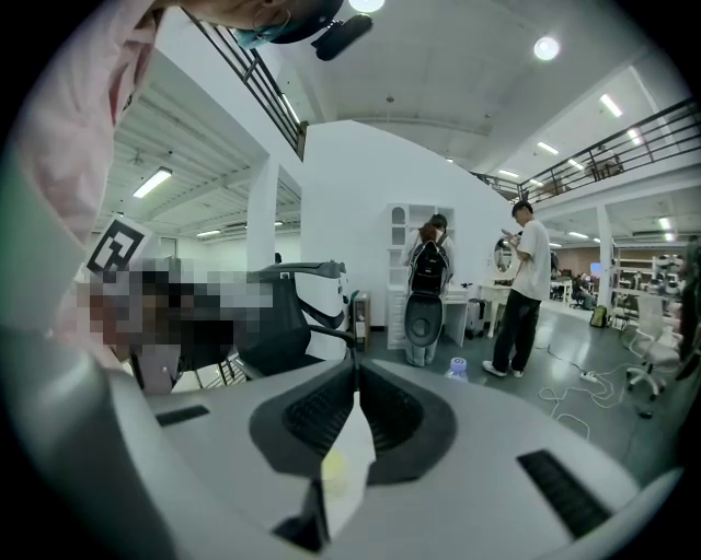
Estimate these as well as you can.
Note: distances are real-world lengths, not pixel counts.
The direct distance between the spot at pixel <466, 198> and the spot at pixel <330, 161> works out to 2.21 m.
The camera sees the spot at pixel <478, 324> at a depth of 1.98 m.
In camera coordinates, the spot at pixel <466, 198> has a depth of 2.16 m.
